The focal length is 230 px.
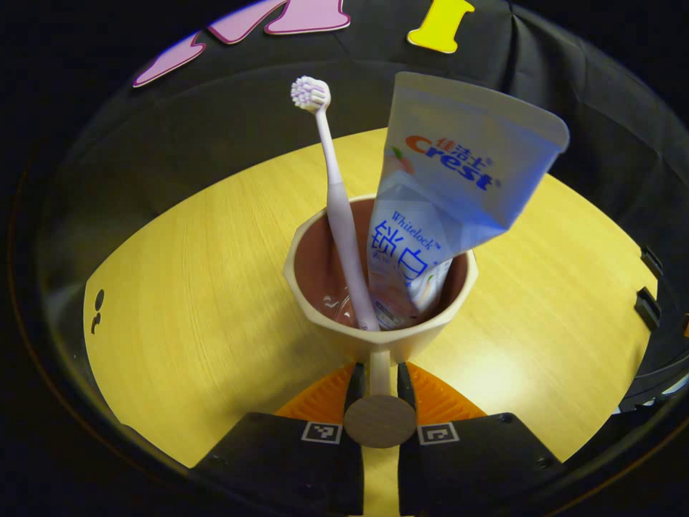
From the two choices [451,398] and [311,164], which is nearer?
[451,398]

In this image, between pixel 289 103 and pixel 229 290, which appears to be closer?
pixel 229 290

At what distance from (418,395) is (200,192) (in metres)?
0.481

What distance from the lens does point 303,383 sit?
16.7 centimetres

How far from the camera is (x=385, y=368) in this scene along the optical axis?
85mm

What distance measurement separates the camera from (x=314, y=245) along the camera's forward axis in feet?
0.381

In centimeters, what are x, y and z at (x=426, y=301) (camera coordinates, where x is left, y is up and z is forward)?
(-3.7, -2.2, 9.7)

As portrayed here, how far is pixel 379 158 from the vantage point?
37.7cm

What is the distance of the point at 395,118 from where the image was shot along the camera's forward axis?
0.191 feet

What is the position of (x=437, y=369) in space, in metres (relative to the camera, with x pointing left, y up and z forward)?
(-0.074, -0.106, 0.160)

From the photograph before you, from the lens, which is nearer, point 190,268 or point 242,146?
point 190,268

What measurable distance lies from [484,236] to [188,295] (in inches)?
11.73

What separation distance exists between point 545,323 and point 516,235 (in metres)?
0.139

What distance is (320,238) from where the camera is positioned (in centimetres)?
11.7

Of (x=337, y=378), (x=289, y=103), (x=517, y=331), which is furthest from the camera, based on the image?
(x=289, y=103)

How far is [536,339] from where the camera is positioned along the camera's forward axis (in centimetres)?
15.6

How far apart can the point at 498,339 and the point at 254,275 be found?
0.262m

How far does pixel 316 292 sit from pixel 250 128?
0.373 metres

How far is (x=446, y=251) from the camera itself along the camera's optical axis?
6.7 cm

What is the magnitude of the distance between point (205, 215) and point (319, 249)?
30.7 centimetres

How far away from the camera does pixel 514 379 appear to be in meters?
0.137

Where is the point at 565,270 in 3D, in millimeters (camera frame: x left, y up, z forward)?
(-285, -15, 195)

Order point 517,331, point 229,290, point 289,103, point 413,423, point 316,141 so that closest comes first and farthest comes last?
point 413,423 → point 517,331 → point 229,290 → point 289,103 → point 316,141
